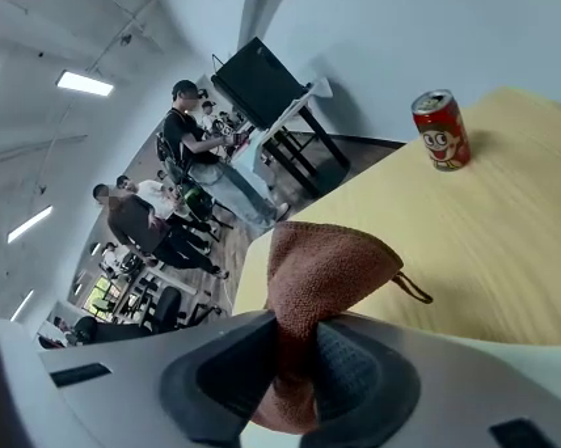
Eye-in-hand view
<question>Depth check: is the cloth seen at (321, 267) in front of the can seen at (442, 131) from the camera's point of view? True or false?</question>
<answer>true</answer>
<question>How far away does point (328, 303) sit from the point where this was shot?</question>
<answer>The camera sees point (328, 303) at a depth of 94 mm.</answer>
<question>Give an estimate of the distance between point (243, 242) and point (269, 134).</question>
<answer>From point (243, 242) to point (269, 134) it is 1455 mm.</answer>
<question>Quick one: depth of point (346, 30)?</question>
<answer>The estimated depth of point (346, 30) from the camera is 747 mm.</answer>
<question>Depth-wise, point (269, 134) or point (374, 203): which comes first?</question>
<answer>Weighing point (269, 134) against point (374, 203) for camera distance, the nearer is point (374, 203).</answer>
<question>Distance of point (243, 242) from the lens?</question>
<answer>The camera sees point (243, 242) at a depth of 2352 mm.</answer>
